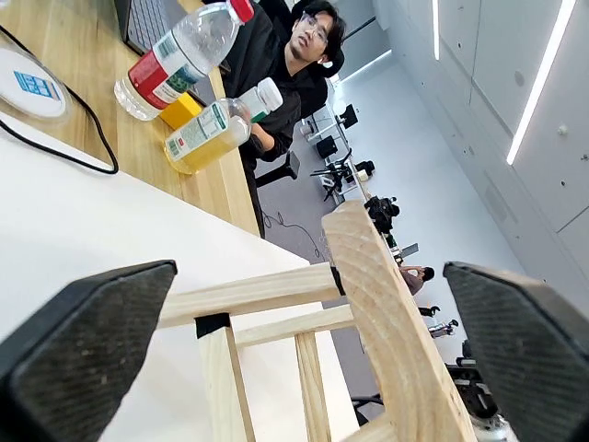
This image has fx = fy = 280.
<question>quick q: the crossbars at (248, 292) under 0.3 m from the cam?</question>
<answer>Yep.</answer>
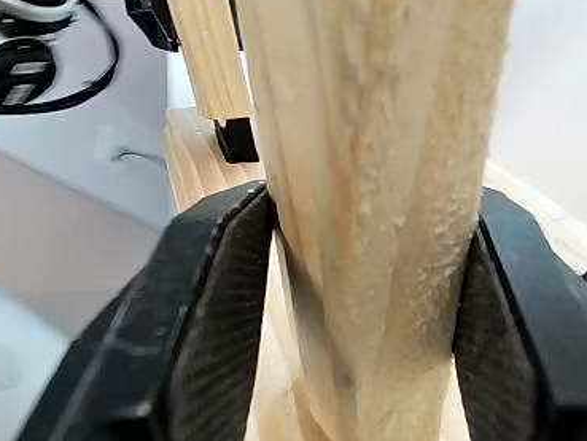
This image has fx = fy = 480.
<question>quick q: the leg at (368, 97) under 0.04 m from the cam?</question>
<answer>Nope.</answer>
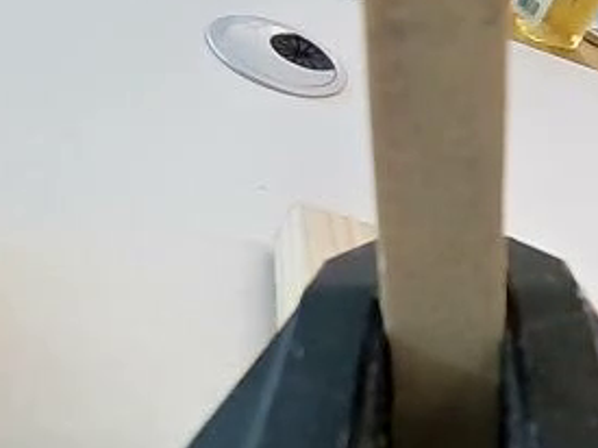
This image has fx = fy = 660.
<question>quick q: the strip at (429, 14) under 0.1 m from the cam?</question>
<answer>Yep.</answer>
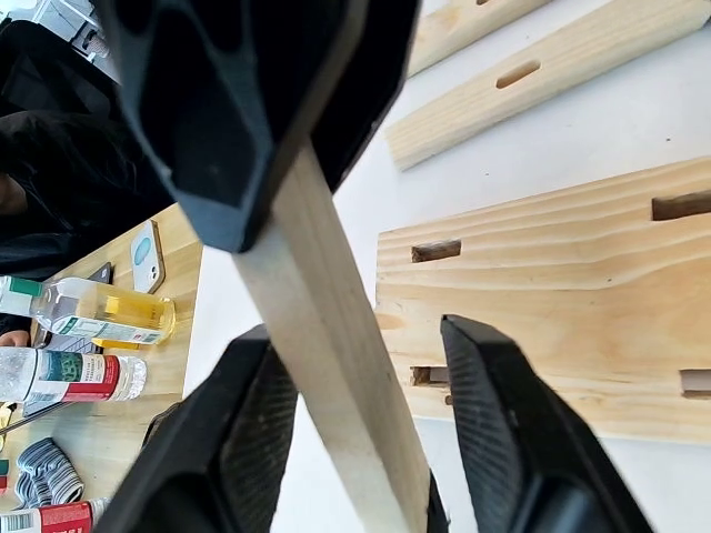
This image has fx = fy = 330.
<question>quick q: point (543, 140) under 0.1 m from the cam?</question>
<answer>Nope.</answer>
